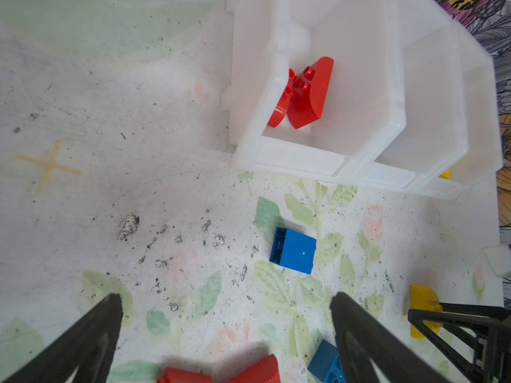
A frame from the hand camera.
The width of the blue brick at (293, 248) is 1.5 in.
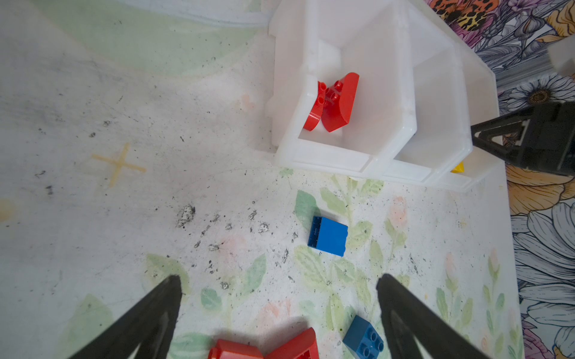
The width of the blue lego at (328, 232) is 1.5 in.
